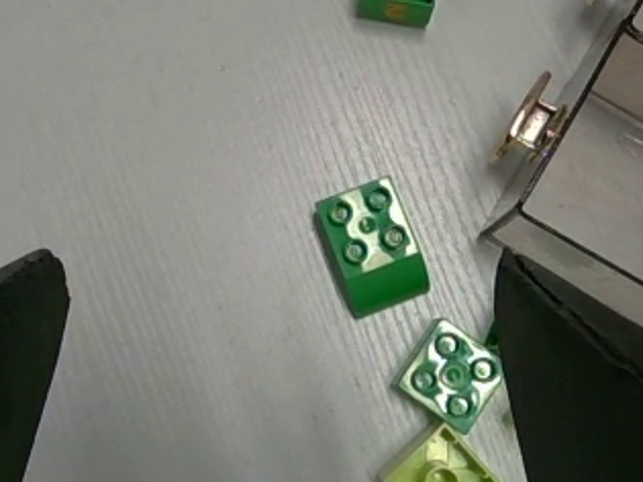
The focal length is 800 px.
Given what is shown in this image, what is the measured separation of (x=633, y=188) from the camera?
333mm

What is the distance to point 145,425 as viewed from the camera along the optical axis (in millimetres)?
318

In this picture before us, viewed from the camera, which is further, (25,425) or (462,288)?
(462,288)

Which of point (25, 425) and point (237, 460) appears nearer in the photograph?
point (25, 425)

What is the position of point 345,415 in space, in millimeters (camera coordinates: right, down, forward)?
(9, 68, 319)

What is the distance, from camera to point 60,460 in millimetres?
315

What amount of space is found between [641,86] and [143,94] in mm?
203

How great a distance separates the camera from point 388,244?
30.7 centimetres

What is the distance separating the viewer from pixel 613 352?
0.325ft

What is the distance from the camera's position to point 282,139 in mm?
336

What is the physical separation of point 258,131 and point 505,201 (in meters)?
0.106

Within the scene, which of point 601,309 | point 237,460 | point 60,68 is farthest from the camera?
point 60,68

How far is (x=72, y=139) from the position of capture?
33.5 cm

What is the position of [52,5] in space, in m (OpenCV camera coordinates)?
(-0.119, -0.104, 0.344)

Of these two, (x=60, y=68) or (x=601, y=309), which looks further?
(x=60, y=68)

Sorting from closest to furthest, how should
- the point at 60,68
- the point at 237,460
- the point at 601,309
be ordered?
the point at 601,309 < the point at 237,460 < the point at 60,68

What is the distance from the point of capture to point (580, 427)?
4.22 inches

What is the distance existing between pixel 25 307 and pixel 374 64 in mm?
239

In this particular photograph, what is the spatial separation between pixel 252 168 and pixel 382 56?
0.245 ft

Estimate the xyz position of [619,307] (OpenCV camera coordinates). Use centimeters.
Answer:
(11.2, 2.5, 30.5)

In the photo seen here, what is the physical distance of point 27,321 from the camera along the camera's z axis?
0.433ft

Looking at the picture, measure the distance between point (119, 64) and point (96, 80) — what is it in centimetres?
1.2

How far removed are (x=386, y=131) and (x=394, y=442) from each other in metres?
0.126
